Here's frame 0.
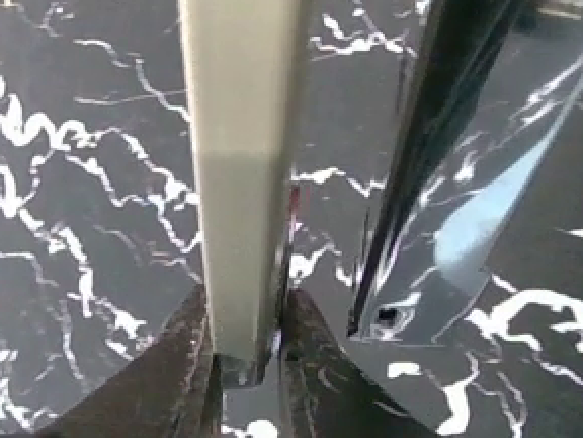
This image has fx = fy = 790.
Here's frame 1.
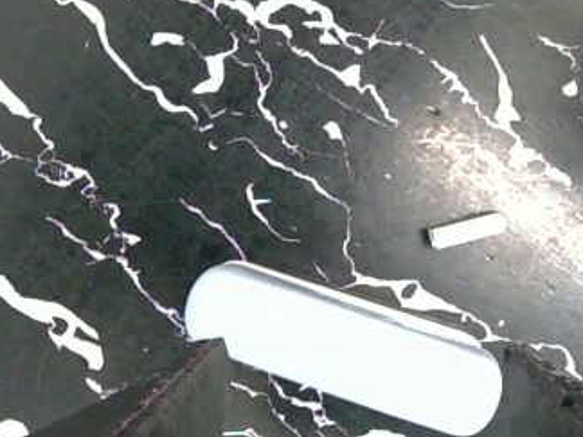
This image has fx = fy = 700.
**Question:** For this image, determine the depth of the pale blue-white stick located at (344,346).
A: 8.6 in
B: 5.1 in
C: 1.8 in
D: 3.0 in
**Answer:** A

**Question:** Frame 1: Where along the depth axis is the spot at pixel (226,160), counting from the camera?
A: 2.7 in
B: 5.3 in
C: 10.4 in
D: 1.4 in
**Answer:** C

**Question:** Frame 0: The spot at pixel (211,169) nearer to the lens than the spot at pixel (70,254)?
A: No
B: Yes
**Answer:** B

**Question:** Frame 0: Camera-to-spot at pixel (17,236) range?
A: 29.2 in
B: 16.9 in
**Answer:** B

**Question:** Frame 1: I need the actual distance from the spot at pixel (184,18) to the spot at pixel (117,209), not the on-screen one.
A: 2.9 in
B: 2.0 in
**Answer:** A

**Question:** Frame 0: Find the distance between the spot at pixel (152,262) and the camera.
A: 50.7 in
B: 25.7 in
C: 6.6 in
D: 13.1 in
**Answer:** D

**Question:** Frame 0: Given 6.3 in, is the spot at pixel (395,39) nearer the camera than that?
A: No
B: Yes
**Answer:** A

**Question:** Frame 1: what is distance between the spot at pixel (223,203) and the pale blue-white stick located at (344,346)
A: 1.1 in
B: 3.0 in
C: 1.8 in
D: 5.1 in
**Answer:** B

